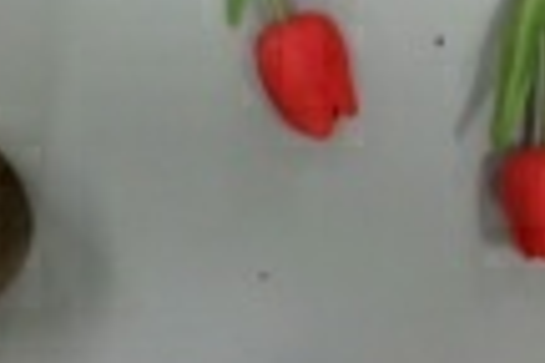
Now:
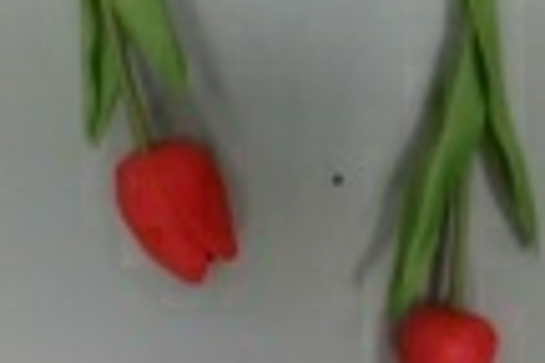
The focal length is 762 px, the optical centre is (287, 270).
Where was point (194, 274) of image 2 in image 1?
[322, 131]
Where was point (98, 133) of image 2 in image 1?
[238, 14]
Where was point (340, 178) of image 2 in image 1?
[442, 41]
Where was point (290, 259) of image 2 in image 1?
[399, 119]
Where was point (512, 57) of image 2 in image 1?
out of view
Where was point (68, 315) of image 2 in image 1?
[213, 183]
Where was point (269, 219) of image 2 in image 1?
[381, 83]
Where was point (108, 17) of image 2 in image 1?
out of view
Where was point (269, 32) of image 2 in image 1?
out of view
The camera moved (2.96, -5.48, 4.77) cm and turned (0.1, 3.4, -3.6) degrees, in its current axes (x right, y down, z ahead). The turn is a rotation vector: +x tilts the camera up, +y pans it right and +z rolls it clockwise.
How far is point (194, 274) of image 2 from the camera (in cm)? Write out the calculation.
Same point in image 1: (322, 131)
Lens distortion: small
Without the rotation = (322, 131) rotated by (-0.1, -3.4, 3.6) degrees = (285, 134)
Shift in y = 134 − 274 = -140 px
Pixels from centre = 134 − 270 = -136 px
Depth = (focal length × move down − pixels from centre × move ahead) / shift = (762 × (-5.48) − (-136) × 4.77) / (-140) = (-4175.76 − (-648.72)) / (-140) = -3527.04 / (-140) = 25.2 cm
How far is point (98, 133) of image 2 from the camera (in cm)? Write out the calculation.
Same point in image 1: (238, 14)
Lens distortion: small
Without the rotation = (238, 14) rotated by (-0.1, -3.4, 3.6) degrees = (209, 10)
Shift in y = 10 − 133 = -123 px
Pixels from centre = 10 − 270 = -260 px
Depth = (focal length × move down − pixels from centre × move ahead) / shift = (762 × (-5.48) − (-260) × 4.77) / (-123) = (-4175.76 − (-1240.2)) / (-123) = -2935.56 / (-123) = 23.9 cm
